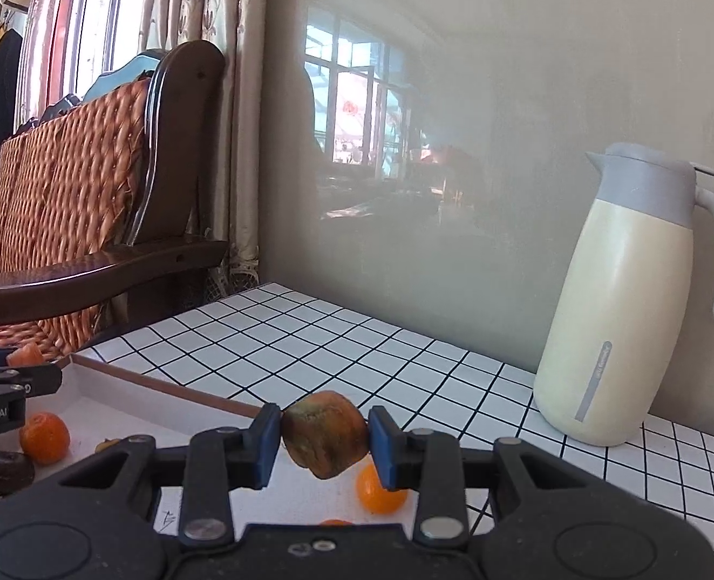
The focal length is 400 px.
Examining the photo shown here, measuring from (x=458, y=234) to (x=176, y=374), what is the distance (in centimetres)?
37.7

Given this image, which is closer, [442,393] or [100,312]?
[442,393]

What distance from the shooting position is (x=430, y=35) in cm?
45.9

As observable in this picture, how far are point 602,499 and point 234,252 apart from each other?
0.670m

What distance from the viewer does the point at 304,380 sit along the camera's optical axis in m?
0.395

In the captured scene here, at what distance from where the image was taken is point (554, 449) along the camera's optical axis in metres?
0.319

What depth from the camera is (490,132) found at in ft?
1.494

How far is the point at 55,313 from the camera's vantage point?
1.294 feet

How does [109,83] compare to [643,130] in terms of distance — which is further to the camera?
[109,83]

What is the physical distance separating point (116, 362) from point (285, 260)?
0.358 metres

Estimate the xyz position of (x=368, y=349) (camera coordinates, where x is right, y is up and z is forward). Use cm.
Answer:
(1.4, -6.9, 47.0)

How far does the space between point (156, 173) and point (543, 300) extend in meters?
0.571

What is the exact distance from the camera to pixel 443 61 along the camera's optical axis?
0.461 m

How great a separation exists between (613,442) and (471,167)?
0.356 metres

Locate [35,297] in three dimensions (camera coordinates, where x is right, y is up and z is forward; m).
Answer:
(-0.378, -0.001, 0.366)

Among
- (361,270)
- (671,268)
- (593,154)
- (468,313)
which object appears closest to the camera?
(671,268)

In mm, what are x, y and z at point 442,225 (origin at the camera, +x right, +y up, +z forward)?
(112, 85, 520)

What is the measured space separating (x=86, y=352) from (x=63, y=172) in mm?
576

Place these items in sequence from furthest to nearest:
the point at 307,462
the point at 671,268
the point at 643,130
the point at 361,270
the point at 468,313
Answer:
the point at 361,270, the point at 468,313, the point at 643,130, the point at 671,268, the point at 307,462

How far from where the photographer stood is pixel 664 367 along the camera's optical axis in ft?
0.978

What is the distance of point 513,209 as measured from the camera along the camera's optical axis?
1.519ft

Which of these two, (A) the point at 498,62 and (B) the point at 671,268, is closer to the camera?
(B) the point at 671,268

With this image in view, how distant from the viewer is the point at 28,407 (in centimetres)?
23.6
